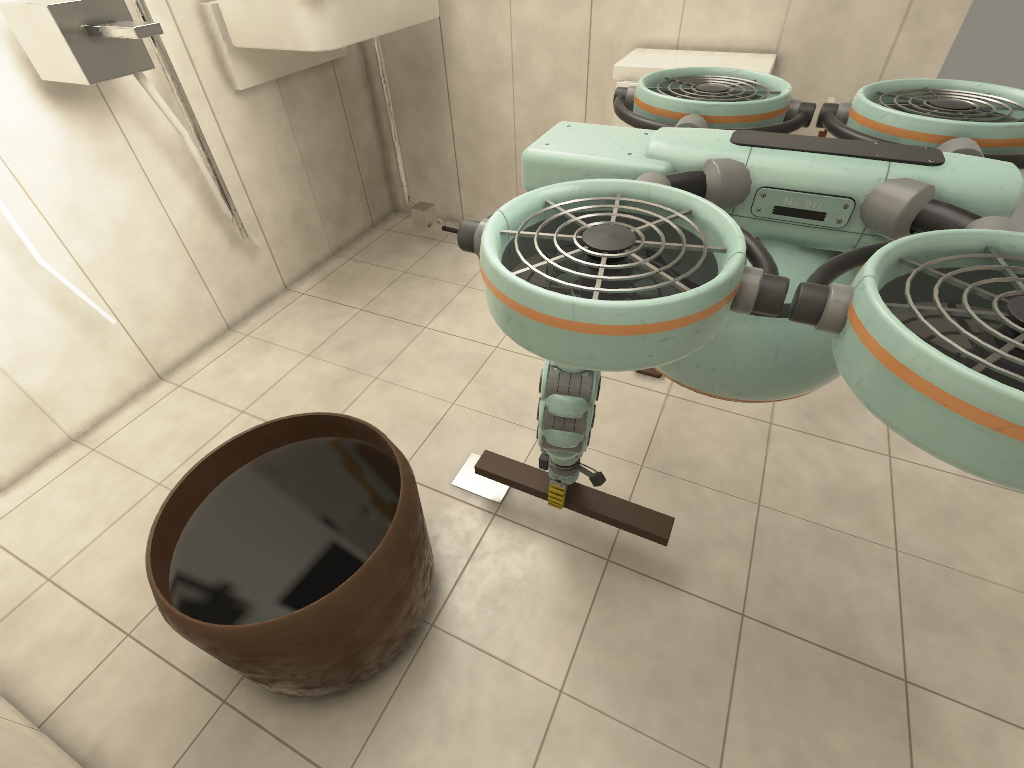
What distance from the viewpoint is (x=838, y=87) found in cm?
151.6

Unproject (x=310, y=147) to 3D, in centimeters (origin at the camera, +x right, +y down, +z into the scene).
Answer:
(-81.4, -95.6, 201.2)

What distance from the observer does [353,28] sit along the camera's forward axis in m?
1.440

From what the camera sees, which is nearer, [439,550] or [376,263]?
[439,550]

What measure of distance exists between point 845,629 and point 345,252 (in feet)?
7.343

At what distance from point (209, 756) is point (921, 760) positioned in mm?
1289

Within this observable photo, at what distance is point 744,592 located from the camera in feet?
3.623

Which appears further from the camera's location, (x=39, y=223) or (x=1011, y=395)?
(x=39, y=223)

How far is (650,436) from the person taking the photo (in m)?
1.437

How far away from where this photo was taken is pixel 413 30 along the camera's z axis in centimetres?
196.4

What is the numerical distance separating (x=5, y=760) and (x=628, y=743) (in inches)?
38.69

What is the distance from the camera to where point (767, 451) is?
138.1cm

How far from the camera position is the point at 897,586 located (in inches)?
43.30

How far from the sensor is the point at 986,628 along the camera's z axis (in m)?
1.030

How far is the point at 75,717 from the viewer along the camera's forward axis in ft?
3.227

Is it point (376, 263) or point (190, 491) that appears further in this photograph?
point (376, 263)

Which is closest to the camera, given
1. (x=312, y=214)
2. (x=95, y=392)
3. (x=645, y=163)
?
(x=645, y=163)

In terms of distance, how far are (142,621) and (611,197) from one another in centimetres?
132.3

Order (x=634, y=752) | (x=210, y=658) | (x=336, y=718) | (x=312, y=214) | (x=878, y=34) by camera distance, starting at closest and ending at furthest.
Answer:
(x=634, y=752) → (x=336, y=718) → (x=210, y=658) → (x=878, y=34) → (x=312, y=214)

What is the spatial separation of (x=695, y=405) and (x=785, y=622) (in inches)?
25.13

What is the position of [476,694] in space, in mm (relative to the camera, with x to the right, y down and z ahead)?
(-70, 613, 983)

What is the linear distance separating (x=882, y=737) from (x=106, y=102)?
7.632 feet

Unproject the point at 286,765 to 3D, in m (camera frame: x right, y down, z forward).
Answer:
(-0.414, 0.700, 0.913)
